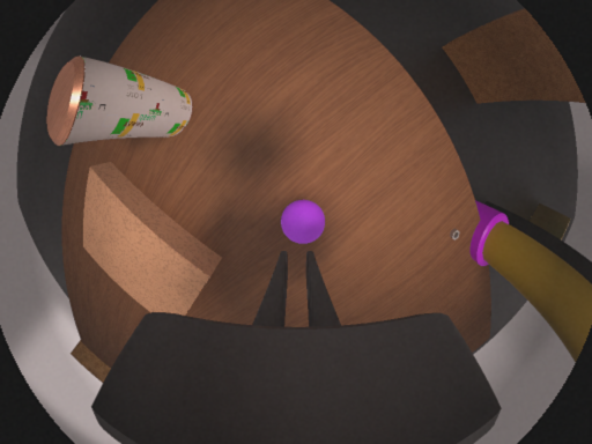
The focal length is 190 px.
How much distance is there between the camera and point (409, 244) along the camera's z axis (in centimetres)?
20.7

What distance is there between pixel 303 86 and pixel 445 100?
118.2 centimetres

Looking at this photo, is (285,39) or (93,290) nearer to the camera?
(285,39)

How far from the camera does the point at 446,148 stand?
0.538ft

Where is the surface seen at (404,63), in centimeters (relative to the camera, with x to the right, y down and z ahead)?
(57.4, -84.4, 67.6)

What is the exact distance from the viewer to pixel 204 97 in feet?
0.496

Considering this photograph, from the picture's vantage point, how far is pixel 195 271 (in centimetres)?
17.6

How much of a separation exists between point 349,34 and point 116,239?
34.8 cm

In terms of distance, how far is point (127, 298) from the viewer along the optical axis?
261mm

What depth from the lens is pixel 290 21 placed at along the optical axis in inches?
4.73

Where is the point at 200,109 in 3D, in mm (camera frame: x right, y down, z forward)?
(-95, -112, 155)

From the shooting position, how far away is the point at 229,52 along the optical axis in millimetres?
133

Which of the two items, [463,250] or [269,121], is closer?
[269,121]

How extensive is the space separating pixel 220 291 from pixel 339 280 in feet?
0.511

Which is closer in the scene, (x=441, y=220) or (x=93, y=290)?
(x=441, y=220)

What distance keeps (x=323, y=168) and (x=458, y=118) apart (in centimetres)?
124.7

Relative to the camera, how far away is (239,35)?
126mm
